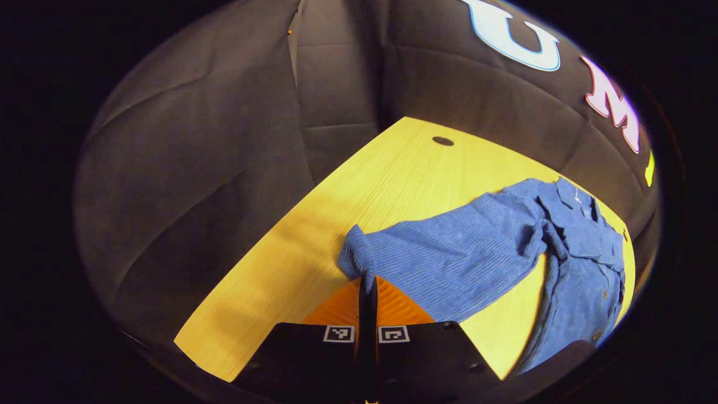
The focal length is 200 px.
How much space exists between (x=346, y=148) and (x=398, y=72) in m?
0.374

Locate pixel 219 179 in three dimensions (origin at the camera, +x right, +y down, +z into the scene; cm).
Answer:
(-37.9, -7.6, 43.2)

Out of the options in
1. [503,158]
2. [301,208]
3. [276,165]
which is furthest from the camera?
[276,165]

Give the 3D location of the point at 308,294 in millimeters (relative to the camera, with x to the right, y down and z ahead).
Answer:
(-49, 98, 162)

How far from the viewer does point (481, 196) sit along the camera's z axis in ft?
0.848

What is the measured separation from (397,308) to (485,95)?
1.930 feet

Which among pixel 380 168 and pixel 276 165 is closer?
pixel 380 168

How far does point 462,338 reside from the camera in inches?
2.14

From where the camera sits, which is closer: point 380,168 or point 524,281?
point 524,281

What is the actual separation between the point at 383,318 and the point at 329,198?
201 millimetres

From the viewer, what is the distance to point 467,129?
1.612 feet

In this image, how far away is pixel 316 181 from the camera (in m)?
0.796

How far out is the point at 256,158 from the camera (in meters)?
0.515

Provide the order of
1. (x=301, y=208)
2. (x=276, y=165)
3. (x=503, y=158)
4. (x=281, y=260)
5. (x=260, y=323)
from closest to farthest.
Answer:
(x=260, y=323) → (x=281, y=260) → (x=301, y=208) → (x=503, y=158) → (x=276, y=165)

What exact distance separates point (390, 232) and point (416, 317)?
0.443 feet

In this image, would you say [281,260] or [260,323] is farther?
[281,260]

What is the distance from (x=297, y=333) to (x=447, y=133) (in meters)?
0.581

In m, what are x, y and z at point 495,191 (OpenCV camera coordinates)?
(0.249, -0.026, 0.299)

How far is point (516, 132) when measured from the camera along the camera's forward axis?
0.405m

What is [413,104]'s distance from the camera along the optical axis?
50.8 centimetres

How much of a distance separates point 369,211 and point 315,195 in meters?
0.081

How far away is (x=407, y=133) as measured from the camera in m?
0.453

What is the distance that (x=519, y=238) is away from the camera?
0.198 metres
